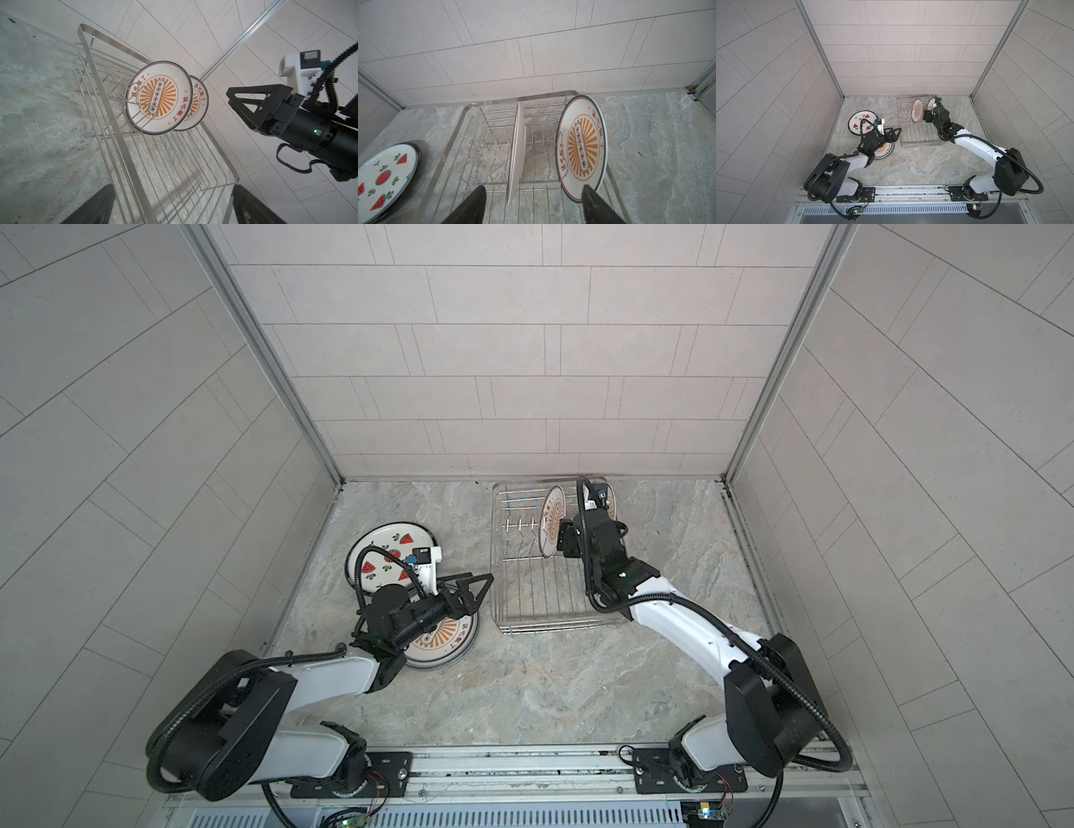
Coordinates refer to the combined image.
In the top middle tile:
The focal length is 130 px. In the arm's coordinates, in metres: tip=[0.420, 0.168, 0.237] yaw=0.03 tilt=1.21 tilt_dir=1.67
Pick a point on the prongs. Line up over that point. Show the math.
Prongs: pixel (484, 147)
Going straight down, the gripper lands at: (548, 223)
Error right in the picture: about -0.181 m
Error up in the picture: about 0.179 m
Picture right, in the arm's axes = (cos(yaw), sin(yaw)) = (cos(0.03), sin(0.03)) = (1.000, 0.030)
Picture up, in the arm's axes = (-sin(yaw), cos(yaw)) = (-0.030, 1.000)
Move = error right * picture right + error up * picture up = -0.181 * (1.000, 0.030) + 0.179 * (-0.030, 1.000) = (-0.186, 0.174) m
Goal = tip + move = (0.420, 0.168) + (-0.186, 0.174) = (0.234, 0.342) m
Distance to move = sqrt((-0.186)^2 + 0.174^2) = 0.255 m
Lined up already (within 0.02 m)? 0.255 >= 0.02, so no
